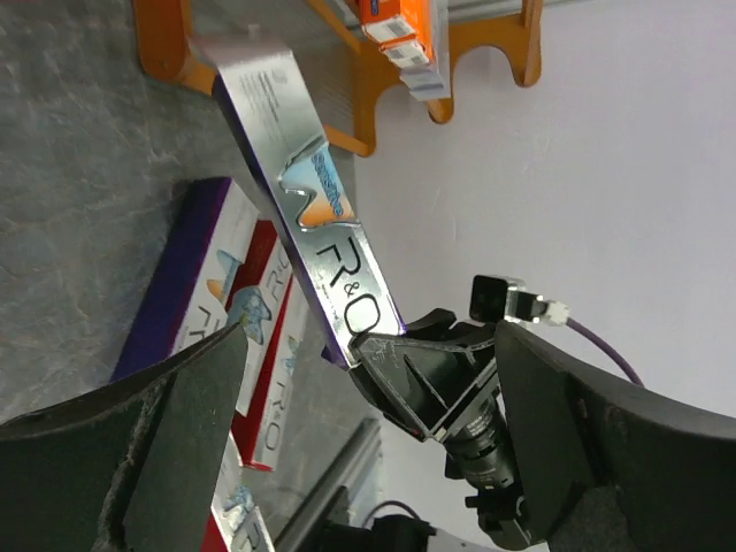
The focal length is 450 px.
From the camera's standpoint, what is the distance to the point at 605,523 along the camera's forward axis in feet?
0.26

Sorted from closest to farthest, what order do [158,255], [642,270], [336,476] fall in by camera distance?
[158,255]
[336,476]
[642,270]

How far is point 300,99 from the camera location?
251 mm

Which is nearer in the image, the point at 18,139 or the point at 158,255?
the point at 18,139

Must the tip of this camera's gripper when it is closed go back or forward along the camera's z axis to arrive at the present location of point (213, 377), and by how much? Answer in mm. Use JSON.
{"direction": "back", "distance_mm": 30}

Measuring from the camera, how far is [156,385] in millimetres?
92

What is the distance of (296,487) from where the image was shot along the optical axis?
0.55 meters

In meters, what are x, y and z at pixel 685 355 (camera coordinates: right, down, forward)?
(0.506, 0.127, 0.725)

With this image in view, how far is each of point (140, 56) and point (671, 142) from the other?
72.6cm

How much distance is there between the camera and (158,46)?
0.32 m

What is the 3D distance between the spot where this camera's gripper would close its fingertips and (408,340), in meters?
0.14

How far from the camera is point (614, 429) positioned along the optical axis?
0.07 meters

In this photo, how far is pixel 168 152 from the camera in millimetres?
354

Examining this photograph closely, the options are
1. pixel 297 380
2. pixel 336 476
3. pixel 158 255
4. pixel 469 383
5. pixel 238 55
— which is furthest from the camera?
pixel 336 476

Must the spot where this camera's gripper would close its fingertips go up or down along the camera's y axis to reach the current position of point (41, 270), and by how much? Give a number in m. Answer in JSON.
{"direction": "up", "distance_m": 0.023}

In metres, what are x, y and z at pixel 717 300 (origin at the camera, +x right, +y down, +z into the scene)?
(0.539, 0.036, 0.701)

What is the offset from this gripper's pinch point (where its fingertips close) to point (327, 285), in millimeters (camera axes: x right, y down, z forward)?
(-26, -14, 111)

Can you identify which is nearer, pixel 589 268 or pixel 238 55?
pixel 238 55

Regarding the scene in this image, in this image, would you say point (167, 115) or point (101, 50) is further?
point (167, 115)

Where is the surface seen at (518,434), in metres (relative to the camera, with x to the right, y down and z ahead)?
(0.040, 0.044, 0.125)

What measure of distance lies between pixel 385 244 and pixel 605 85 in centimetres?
43.4

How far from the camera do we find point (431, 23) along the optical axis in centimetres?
36.8

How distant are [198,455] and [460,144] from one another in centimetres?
73.4

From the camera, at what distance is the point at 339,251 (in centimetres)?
26.6

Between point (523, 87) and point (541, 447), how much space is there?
0.69 m

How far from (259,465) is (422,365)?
202 millimetres

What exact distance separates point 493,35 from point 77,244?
0.65 metres
